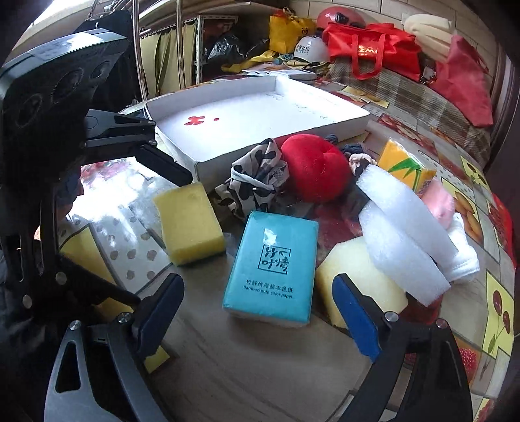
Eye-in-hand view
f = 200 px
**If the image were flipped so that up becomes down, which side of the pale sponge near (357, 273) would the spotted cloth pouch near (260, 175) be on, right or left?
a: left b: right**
a: left

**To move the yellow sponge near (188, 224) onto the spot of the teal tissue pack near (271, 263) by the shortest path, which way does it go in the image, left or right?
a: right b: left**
a: right

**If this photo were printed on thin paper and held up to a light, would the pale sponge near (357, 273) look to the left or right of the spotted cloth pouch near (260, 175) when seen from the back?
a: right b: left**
b: left

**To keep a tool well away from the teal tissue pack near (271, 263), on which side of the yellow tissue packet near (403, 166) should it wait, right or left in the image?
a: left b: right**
b: right

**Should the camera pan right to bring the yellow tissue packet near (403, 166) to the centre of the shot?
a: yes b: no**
a: yes

